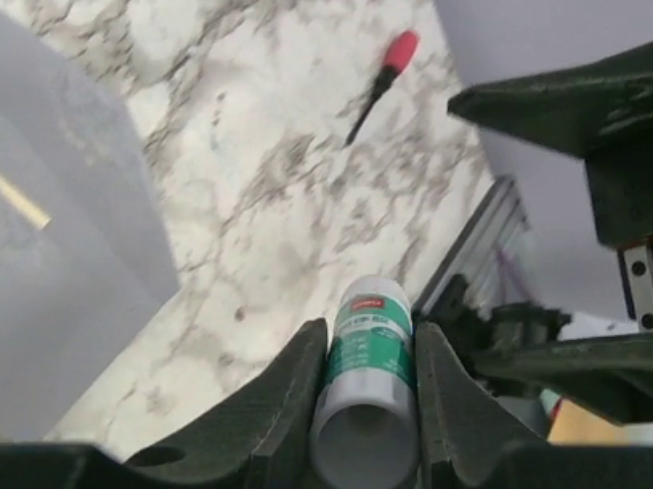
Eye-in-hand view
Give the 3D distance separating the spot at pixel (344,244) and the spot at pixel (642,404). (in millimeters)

Approximately 379 mm

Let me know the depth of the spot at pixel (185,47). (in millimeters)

Approximately 445 mm

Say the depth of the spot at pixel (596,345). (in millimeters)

Approximately 165 mm

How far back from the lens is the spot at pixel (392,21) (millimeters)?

Approximately 655 mm

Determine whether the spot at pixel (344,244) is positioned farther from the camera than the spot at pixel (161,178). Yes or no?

Yes

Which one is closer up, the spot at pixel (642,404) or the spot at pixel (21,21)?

The spot at pixel (642,404)

